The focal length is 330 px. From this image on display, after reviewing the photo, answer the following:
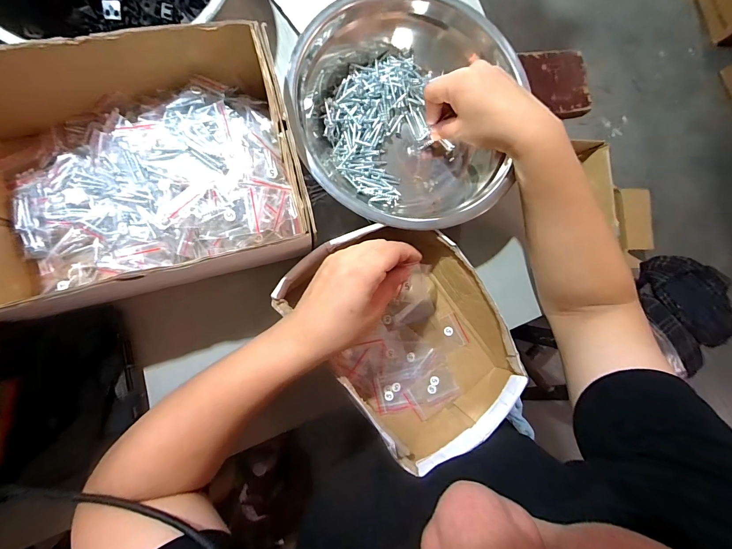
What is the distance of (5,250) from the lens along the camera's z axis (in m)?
0.31

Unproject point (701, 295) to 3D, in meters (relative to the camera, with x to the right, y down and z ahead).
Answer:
(0.735, 0.047, 0.732)

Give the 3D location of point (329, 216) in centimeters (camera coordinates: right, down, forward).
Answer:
(-4.2, -6.7, 38.9)

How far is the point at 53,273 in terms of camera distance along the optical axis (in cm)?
33.1

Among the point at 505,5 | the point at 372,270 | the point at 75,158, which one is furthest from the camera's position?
the point at 505,5

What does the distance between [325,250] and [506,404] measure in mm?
233

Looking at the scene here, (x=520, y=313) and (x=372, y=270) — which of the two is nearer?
(x=372, y=270)

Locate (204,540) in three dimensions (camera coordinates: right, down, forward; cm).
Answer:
(-11.1, 18.3, 23.0)

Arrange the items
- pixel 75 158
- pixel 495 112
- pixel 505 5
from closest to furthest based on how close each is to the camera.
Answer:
pixel 495 112 → pixel 75 158 → pixel 505 5

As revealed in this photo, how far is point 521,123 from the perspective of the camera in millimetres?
295

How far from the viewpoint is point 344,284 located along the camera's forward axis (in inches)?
10.30

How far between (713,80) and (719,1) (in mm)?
318

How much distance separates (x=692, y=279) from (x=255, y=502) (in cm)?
114.9

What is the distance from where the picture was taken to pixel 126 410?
0.32m

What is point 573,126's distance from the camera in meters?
1.28

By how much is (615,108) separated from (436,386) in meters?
1.65

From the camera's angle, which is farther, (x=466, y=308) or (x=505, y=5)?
(x=505, y=5)

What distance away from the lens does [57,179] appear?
0.32m

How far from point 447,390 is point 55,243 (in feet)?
1.43

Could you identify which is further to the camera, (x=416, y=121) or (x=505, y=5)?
(x=505, y=5)

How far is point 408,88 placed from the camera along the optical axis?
1.289 ft

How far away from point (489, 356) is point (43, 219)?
1.593 feet

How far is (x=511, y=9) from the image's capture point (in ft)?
4.82
